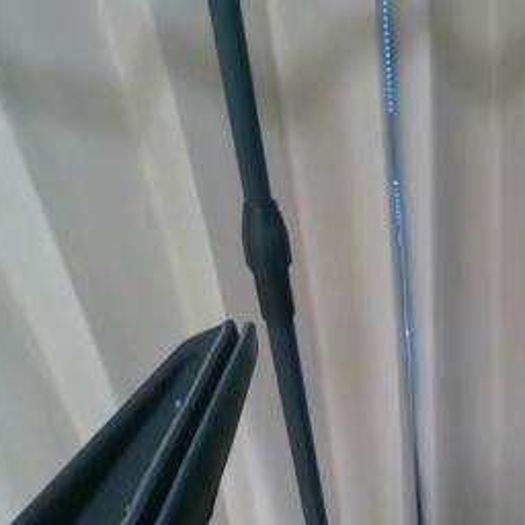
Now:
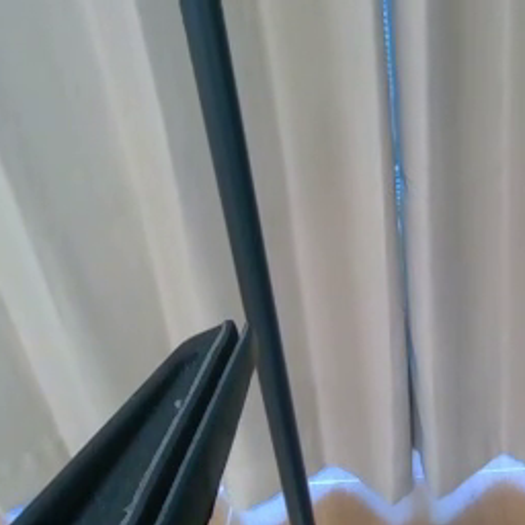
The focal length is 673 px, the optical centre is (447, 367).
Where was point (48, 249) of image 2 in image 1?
hidden
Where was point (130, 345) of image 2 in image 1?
hidden
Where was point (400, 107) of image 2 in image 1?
[414, 334]
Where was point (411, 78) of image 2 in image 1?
[422, 318]
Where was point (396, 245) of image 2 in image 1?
[410, 420]
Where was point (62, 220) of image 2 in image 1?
hidden
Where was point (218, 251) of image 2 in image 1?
[270, 419]
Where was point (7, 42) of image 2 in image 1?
[122, 294]
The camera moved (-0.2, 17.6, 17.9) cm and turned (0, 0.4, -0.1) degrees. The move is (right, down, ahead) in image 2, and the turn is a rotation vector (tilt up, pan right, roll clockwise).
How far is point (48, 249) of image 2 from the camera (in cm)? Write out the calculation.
Match in image 1: hidden, so can't triangulate
Estimated depth: about 62.2 cm
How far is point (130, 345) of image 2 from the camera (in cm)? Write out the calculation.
Match in image 1: hidden, so can't triangulate
Estimated depth: about 70.7 cm
